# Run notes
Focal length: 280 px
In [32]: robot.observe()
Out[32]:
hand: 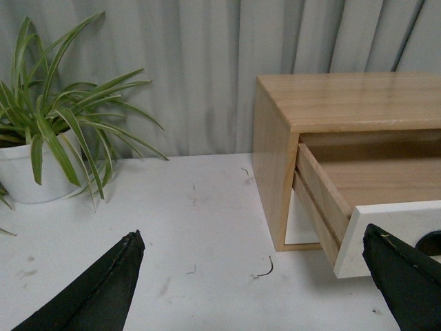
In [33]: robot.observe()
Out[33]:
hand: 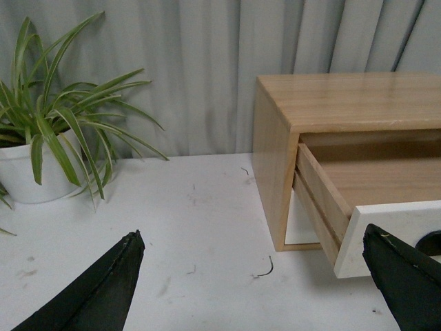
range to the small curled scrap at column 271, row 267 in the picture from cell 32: 39.6 cm
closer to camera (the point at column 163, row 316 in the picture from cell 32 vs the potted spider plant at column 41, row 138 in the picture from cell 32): the point at column 163, row 316 in the picture from cell 32
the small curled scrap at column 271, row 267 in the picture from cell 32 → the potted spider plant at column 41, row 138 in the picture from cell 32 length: 41.4 cm
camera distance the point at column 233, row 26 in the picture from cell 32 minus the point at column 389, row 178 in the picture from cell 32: 18.1 cm
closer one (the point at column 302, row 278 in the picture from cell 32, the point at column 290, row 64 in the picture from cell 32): the point at column 302, row 278 in the picture from cell 32
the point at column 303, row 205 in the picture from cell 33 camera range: 32.4 cm
